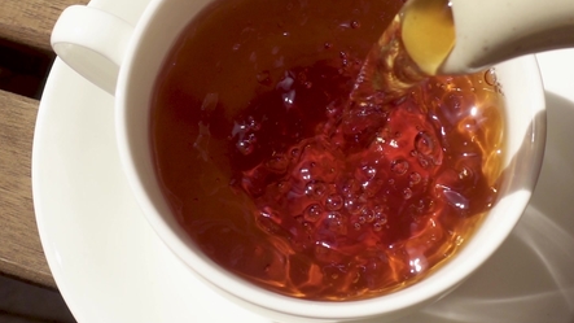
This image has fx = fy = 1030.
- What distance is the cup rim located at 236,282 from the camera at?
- 22.7 centimetres
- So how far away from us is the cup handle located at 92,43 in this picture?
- 24.0 centimetres
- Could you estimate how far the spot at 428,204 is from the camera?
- 27.3 centimetres
